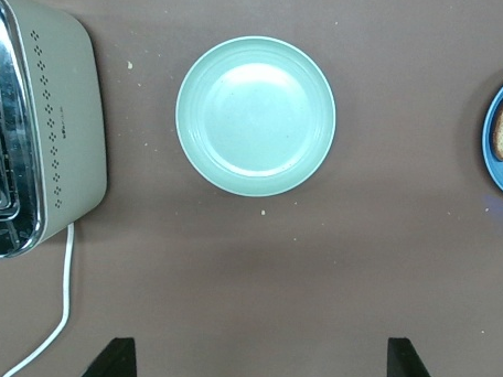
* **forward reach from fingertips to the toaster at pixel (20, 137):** 0.212 meters
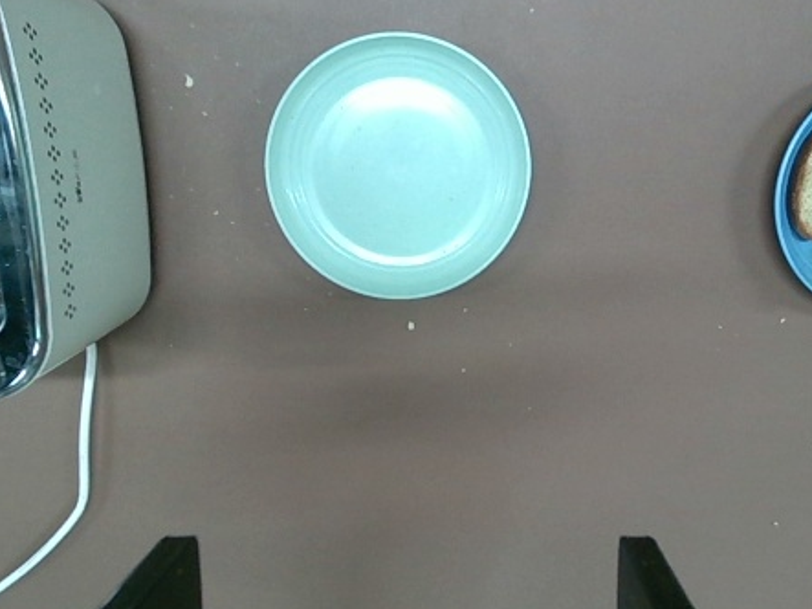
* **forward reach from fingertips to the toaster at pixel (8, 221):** 0.214 meters
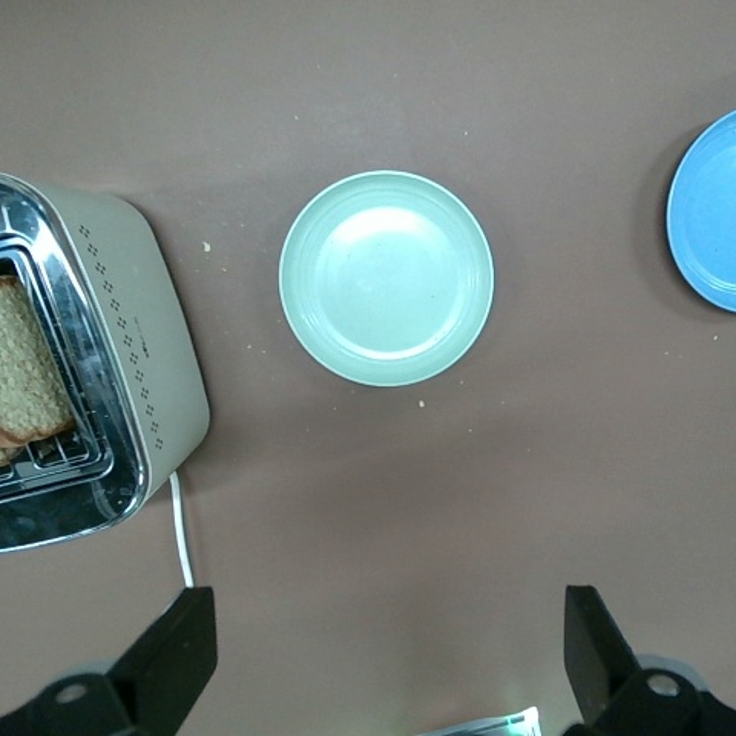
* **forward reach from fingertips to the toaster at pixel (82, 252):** 0.239 meters
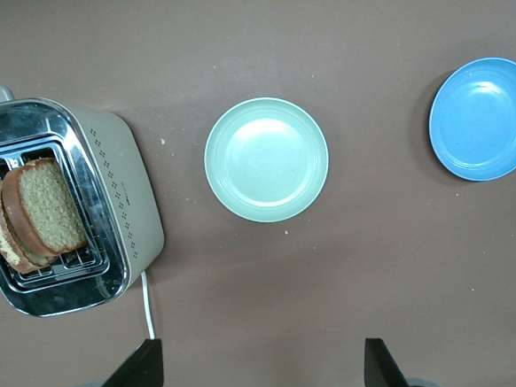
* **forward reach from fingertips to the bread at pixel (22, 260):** 0.195 meters
